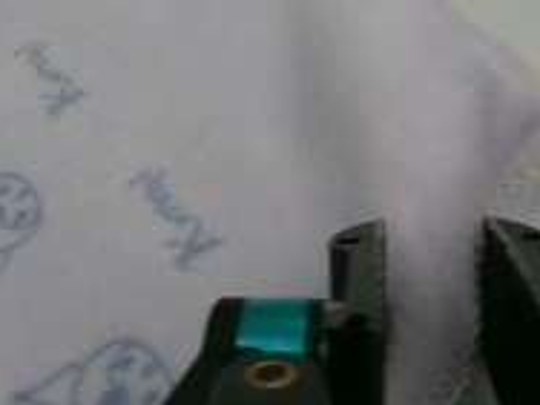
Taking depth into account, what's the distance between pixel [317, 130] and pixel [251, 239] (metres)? 0.026 metres
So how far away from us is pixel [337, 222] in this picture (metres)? 0.106 metres
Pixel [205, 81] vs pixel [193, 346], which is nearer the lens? pixel [193, 346]
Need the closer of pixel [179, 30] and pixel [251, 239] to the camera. pixel [251, 239]
